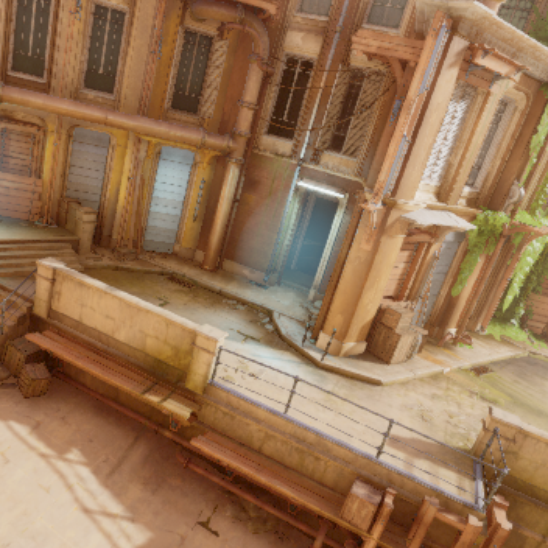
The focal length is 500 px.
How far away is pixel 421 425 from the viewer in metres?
12.4

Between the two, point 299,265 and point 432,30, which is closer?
point 432,30

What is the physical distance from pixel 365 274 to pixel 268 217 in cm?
526

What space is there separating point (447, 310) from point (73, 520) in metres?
13.5

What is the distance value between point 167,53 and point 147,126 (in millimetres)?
2650

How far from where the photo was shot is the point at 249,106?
16414 millimetres

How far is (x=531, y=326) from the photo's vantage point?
2187 cm

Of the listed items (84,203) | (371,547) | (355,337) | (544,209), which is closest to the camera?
(371,547)

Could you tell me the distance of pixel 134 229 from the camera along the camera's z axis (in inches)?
699

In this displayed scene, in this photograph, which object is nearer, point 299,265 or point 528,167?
point 528,167

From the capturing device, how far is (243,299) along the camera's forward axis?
16.5 meters

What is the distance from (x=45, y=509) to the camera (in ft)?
31.0

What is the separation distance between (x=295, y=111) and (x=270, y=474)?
655 inches

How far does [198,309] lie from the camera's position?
1511cm

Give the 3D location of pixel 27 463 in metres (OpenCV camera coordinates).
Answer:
(-5.37, 4.11, 10.06)

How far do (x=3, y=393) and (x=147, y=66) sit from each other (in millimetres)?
10897

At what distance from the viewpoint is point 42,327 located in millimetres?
12513

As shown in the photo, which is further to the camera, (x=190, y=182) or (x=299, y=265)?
(x=299, y=265)

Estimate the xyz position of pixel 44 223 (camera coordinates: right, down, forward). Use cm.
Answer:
(-797, -174, 1632)

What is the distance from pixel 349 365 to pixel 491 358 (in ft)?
20.7

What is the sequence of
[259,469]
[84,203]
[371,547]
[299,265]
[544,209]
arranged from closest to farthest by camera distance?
[371,547] → [259,469] → [84,203] → [544,209] → [299,265]

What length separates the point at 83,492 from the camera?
10101 mm

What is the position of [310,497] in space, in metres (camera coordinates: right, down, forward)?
(0.69, 4.60, 10.30)
